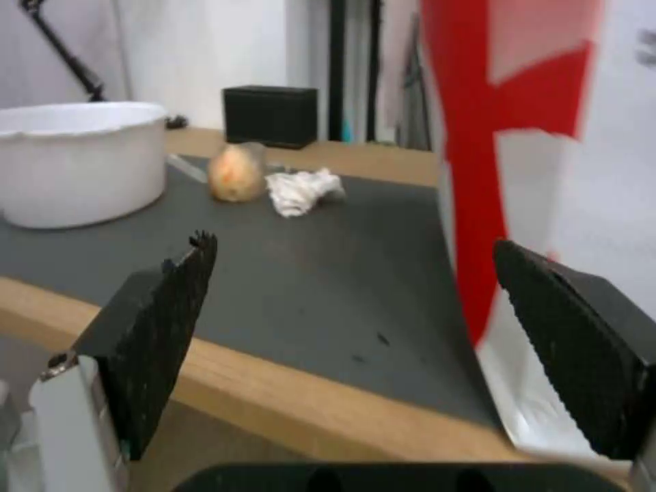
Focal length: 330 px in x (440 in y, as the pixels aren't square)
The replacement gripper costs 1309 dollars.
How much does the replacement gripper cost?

The replacement gripper costs 1309 dollars.

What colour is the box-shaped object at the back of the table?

Black

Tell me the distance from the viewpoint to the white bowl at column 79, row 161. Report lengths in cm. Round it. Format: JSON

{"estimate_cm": 37}

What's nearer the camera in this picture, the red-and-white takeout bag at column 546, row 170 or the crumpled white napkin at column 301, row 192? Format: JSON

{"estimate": "red-and-white takeout bag"}

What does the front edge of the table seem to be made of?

Light wood

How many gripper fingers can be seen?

There are two gripper fingers.

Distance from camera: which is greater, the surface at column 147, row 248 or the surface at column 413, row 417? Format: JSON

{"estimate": "surface at column 147, row 248"}

